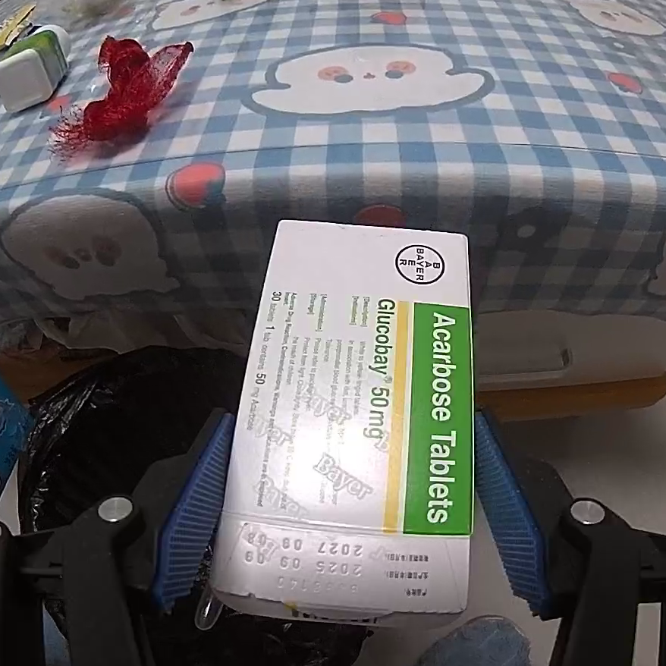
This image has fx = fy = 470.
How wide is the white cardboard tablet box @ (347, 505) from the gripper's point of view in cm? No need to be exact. approx. 6 centimeters
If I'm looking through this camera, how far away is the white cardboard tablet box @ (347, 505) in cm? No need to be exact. approx. 10 centimeters
